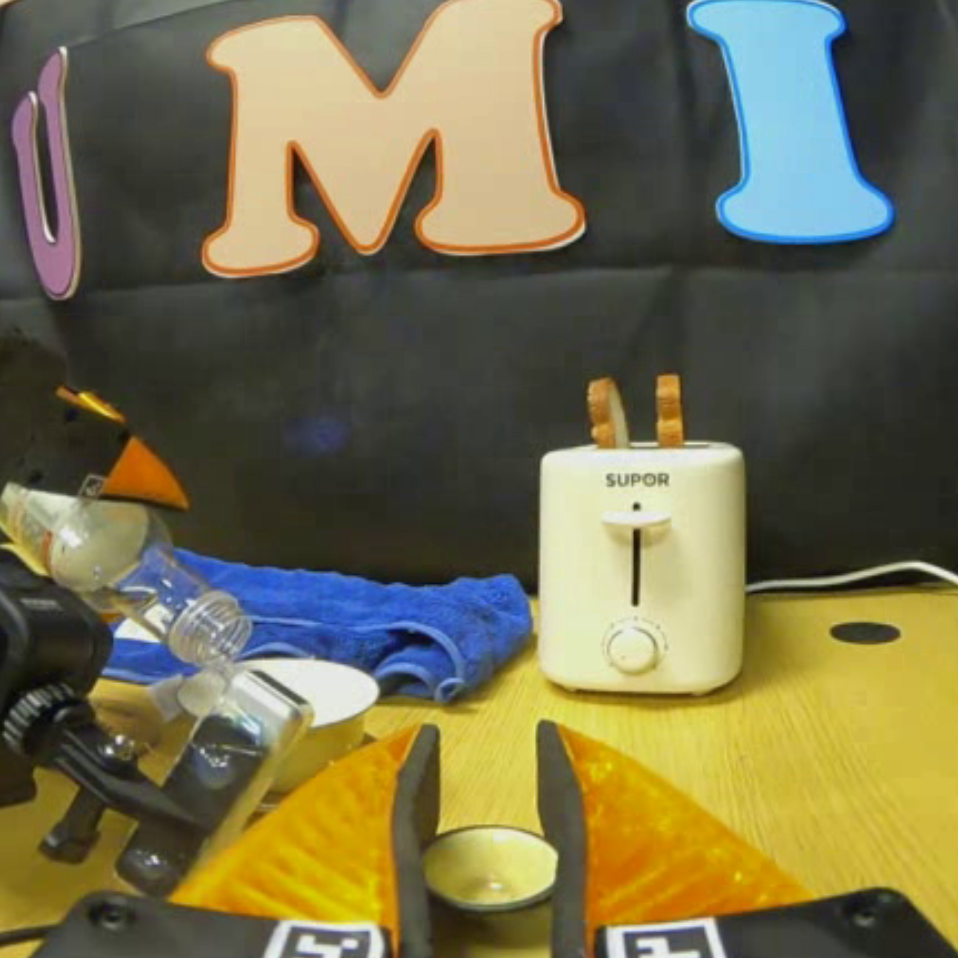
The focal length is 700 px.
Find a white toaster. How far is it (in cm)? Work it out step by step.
Pixel: (645, 507)
Opposite edges: (539, 567), (745, 567)
Size in the image = 745 - 539 = 206 px
Actual size ~ 12.8 cm
Distance from the camera = focal length * actual size / size in the image = 700 * 12.8 / 206 = 43.5 cm
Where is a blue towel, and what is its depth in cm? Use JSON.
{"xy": [438, 634], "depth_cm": 43.4}
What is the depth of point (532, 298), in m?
0.64
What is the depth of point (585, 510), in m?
0.42
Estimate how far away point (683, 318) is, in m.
0.61
